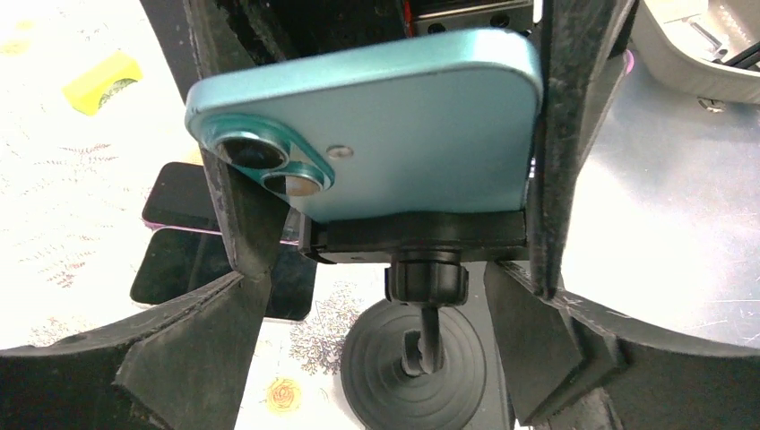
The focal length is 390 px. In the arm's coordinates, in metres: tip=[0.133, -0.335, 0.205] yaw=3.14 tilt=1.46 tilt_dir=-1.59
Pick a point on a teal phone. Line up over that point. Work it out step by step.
Teal phone: at (378, 130)
Going straight down, the gripper lands at: (376, 267)
Gap right in the image ≈ -0.010 m
Gap up in the image ≈ -0.012 m (as if seen from straight overhead; perspective puts the point's pixel above the landing spot)
Image right, in the arm's axes = (cos(yaw), sin(yaw)) = (cos(3.14), sin(3.14)) = (-1.000, 0.002)
Image up, in the arm's axes = (-sin(yaw), cos(yaw)) = (-0.002, -1.000)
Move = gap right * image right + gap up * image up = -0.010 * (-1.000, 0.002) + (-0.012) * (-0.002, -1.000) = (0.010, 0.012) m
New position = tip + move = (0.133, -0.335) + (0.010, 0.012) = (0.143, -0.323) m
Distance to move = sqrt(0.010^2 + 0.012^2) = 0.016 m
Lined up to begin with (within 0.02 m)? 0.016 < 0.02, so yes
